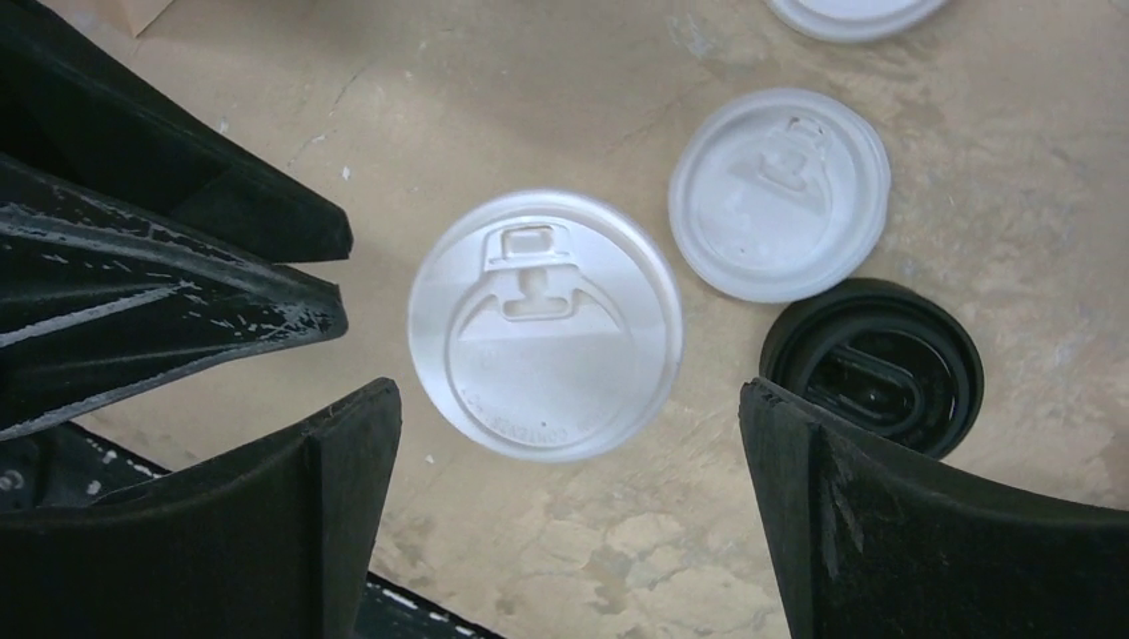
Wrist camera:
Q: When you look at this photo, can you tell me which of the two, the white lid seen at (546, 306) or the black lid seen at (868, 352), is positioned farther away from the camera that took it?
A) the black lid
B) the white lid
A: A
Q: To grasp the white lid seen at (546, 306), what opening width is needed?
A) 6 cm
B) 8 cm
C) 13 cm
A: B
